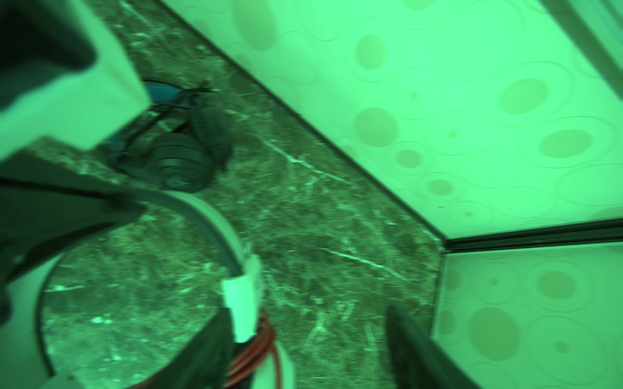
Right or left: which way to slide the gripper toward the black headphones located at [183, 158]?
Left

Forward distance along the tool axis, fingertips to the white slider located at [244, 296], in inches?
0.9 inches

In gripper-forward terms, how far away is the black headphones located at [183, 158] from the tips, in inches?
9.7 inches

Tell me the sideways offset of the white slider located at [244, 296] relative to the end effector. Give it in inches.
Left: 1.4 inches

